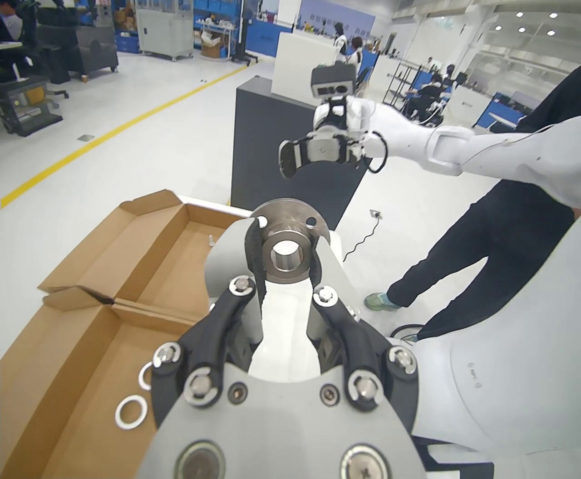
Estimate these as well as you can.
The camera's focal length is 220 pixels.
(1) Between pixel (73,88) and pixel (439,343), which is at greater depth? Answer in a sentence.
Solution: Between pixel (439,343) and pixel (73,88), the one that lies farther from the camera is pixel (73,88).
(2) quick check: pixel (355,105) or pixel (123,60) closer to cam? Answer in a sentence.
Solution: Looking at pixel (355,105) and pixel (123,60), the camera sits closer to pixel (355,105).
(3) Which is more close to camera, pixel (180,108) or pixel (218,21)? Answer in a sentence.
Solution: Of pixel (180,108) and pixel (218,21), the lower depth value goes to pixel (180,108).
(4) Say how far pixel (123,60) is from pixel (73,88). Answer in a sentence.
Solution: A straight line from pixel (123,60) to pixel (73,88) would be 1.96 m long.
(5) What is the depth value of pixel (395,245)? Answer in a sentence.
Solution: The depth of pixel (395,245) is 1.92 m.
(6) how far between pixel (395,245) and pixel (439,343)
Answer in a sentence.
Solution: A straight line from pixel (395,245) to pixel (439,343) would be 1.66 m long.
(7) Quick check: how far is pixel (218,21) from pixel (180,108)? Answer in a sentence.
Solution: As the crow flies, pixel (218,21) to pixel (180,108) is 4.06 m.
